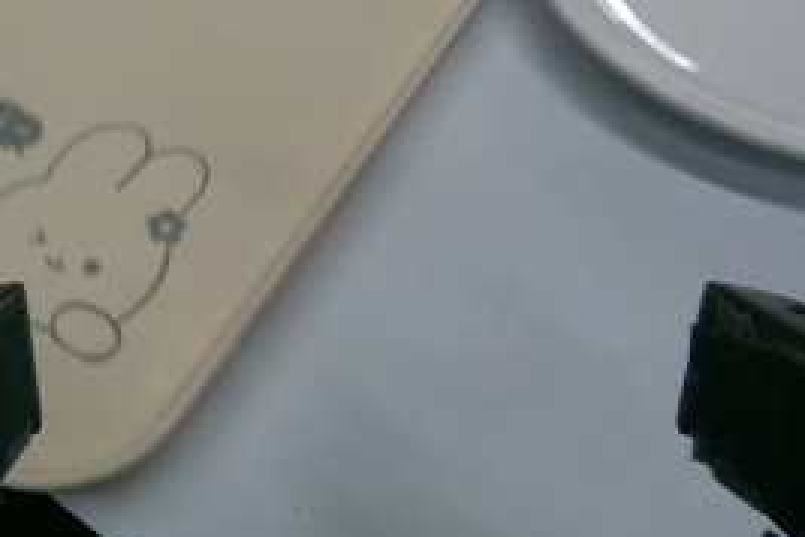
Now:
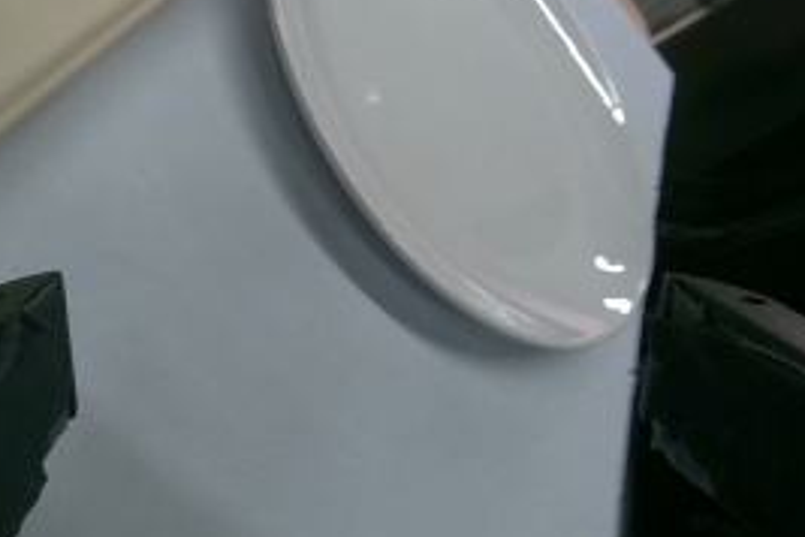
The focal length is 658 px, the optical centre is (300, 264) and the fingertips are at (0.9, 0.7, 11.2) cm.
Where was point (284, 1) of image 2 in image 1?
out of view
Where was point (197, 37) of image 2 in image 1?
[498, 46]
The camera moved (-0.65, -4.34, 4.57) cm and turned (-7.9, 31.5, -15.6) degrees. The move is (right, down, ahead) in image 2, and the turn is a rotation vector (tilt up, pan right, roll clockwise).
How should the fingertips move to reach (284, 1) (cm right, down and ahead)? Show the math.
In image 1: out of view, so can't triangulate
Depth ≈ 20.3 cm
Right of the camera = (x − centre x) × depth / focal length = (284 − 300) × 20.3 / 658 = -0.5 cm
Down from the camera = (y − centre y) × depth / focal length = (1 − 264) × 20.3 / 658 = -8.1 cm
From the fingertips = (right, down, depth) − fingertips = (-0.5, -8.1, 20.3) − (0.9, 0.7, 11.2) = (-1.4, -8.8, 9.1) cm
Would the fingertips close on that exact spot? no
